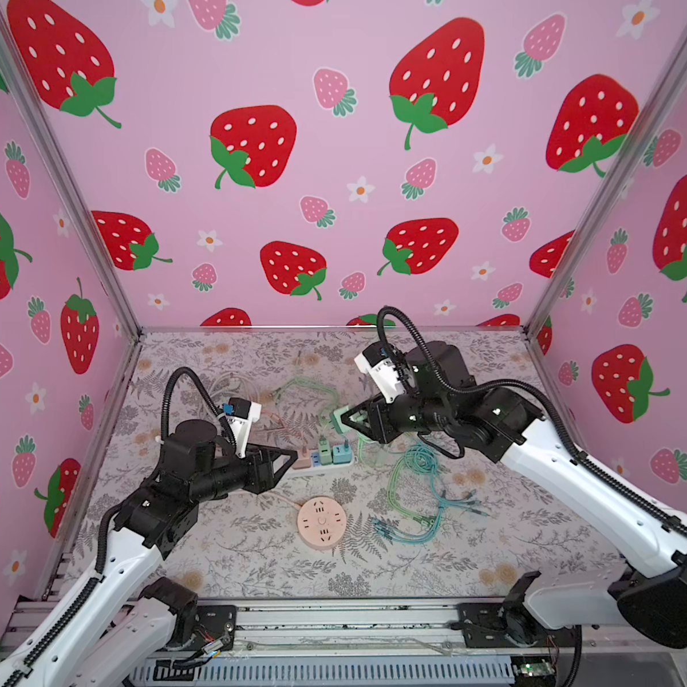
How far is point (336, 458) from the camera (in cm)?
91.3
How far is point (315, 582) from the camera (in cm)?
80.9
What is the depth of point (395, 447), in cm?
99.6
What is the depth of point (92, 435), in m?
1.06
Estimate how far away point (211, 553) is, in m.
0.84
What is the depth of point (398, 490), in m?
0.93
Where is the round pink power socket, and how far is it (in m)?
(321, 521), 0.856 m
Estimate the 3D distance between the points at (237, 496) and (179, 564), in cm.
17.2
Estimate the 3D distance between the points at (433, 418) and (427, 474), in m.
0.41
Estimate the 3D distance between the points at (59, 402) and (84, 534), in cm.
31.4
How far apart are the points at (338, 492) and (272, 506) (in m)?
0.15
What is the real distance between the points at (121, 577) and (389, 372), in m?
0.44
